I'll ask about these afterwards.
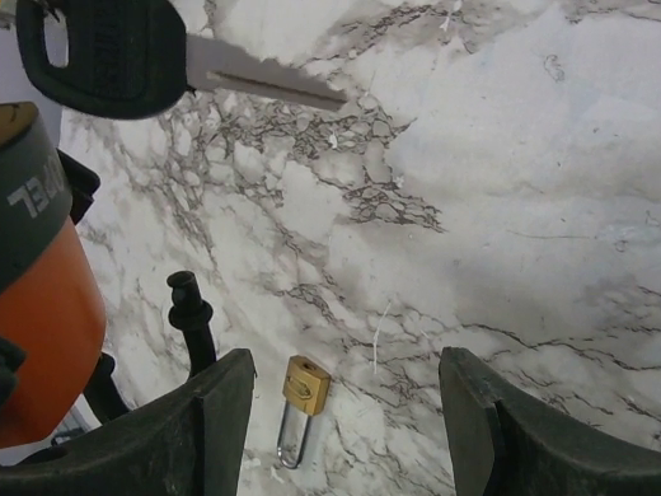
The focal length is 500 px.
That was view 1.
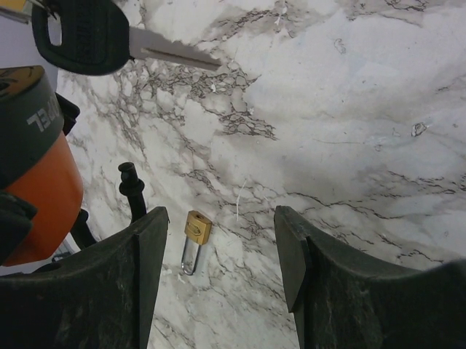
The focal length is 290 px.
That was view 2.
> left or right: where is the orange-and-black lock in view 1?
left
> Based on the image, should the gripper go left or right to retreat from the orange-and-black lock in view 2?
right
